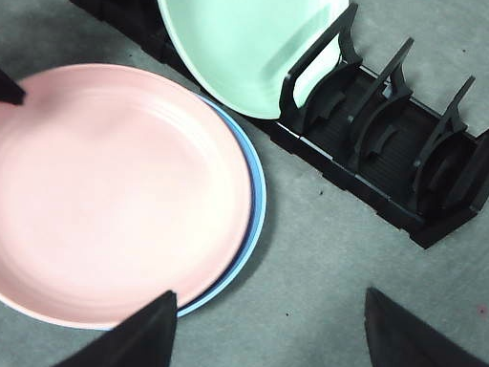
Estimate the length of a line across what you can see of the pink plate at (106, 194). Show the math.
True size ~ 19.6 cm
Edges: (104, 65), (104, 327)
Apparent size = 327 - 65 = 262 px
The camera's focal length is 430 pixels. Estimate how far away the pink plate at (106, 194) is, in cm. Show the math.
Depth = focal length * true size / apparent size = 430 * 19.6 / 262 = 32.2 cm
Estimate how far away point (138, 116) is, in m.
0.36
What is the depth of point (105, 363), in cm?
8.3
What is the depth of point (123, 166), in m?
0.34
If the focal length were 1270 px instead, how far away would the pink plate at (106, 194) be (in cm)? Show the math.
Depth = focal length * true size / apparent size = 1270 * 19.6 / 262 = 95.0 cm
